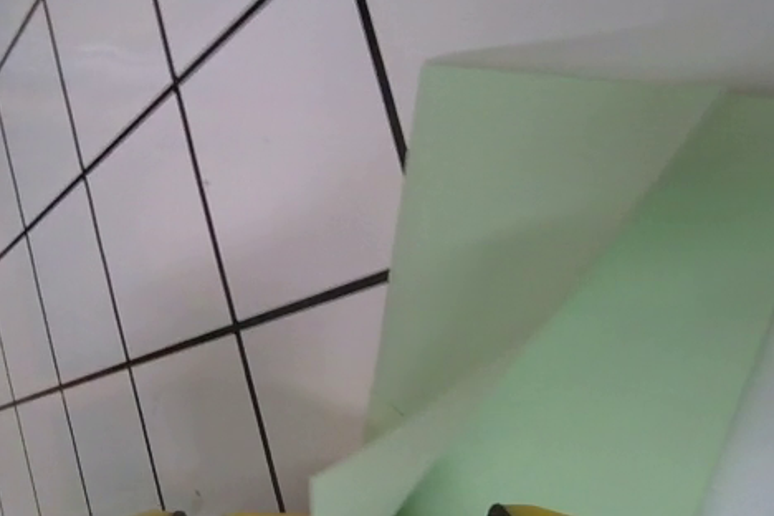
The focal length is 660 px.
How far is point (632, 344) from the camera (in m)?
0.143
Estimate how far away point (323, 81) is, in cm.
20.0
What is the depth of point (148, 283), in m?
0.300
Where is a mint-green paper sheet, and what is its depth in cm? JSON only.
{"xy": [601, 232], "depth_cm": 14.5}
